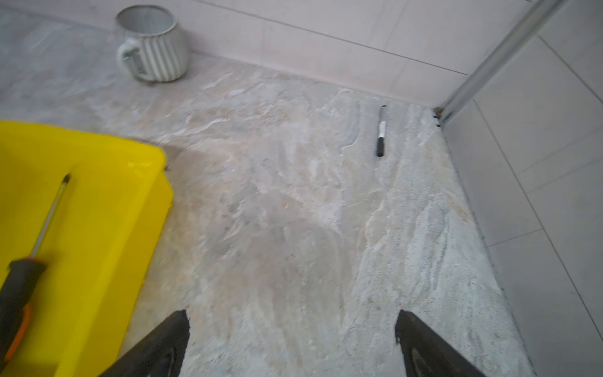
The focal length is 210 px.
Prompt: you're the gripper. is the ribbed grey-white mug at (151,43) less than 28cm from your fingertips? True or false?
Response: False.

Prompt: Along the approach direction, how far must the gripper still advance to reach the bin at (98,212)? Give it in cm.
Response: 15.6

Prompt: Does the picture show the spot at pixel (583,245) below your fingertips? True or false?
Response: False.

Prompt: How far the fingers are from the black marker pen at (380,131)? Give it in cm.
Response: 40.9

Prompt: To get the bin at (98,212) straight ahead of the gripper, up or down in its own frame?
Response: down

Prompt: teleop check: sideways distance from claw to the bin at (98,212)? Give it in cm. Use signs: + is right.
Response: -24.3

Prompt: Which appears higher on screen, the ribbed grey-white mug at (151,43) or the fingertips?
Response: The ribbed grey-white mug at (151,43).

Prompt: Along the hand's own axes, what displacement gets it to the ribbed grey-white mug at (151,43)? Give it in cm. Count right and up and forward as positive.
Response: [-23.7, 13.9, 34.3]

